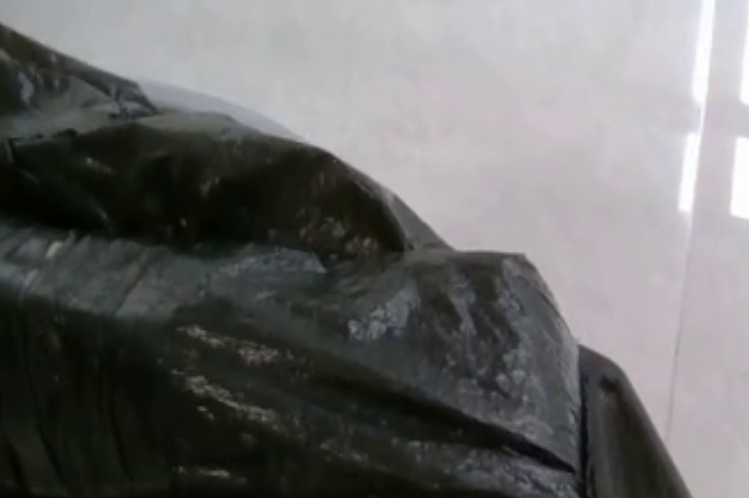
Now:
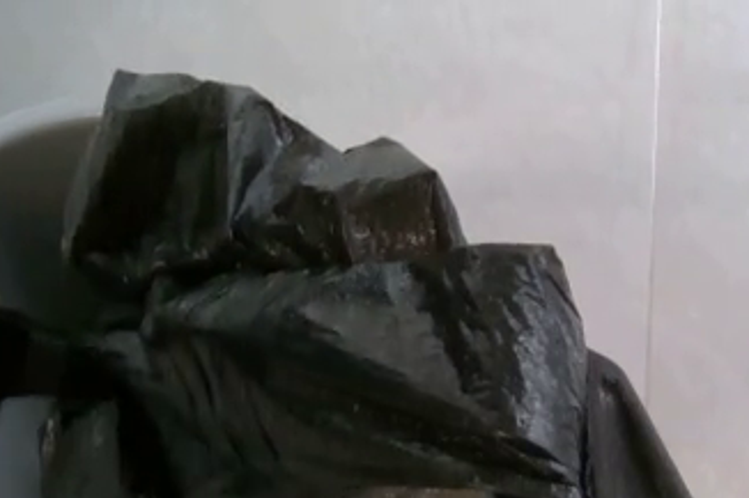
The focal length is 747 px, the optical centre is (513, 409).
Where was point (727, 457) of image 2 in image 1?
out of view
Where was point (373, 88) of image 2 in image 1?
[397, 92]
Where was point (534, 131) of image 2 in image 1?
[569, 170]
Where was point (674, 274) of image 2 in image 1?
[701, 344]
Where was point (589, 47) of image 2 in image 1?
[635, 88]
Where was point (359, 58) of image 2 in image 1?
[385, 56]
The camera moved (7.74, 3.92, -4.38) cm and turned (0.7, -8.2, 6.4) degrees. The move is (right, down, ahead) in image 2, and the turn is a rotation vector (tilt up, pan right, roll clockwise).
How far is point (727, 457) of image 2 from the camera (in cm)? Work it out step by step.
Same point in image 1: out of view, so can't triangulate
Depth by eye ≈ 49.4 cm
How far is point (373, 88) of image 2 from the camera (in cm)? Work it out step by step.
Same point in image 1: (397, 92)
Lens distortion: small
Corrected for the turn = (397, 92) rotated by (-0.7, 8.2, -6.4) degrees = (472, 116)
Parallax in x = 472 - 373 = 99 px
Pixels from centre = 472 - 513 = -41 px
Depth = (focal length * move right - pixels from centre * move ahead) / parallax = (747 * 7.74 - (-41) * (-4.38)) / 99 = (5781.78 - 179.58) / 99 = 5602.2 / 99 = 56.6 cm
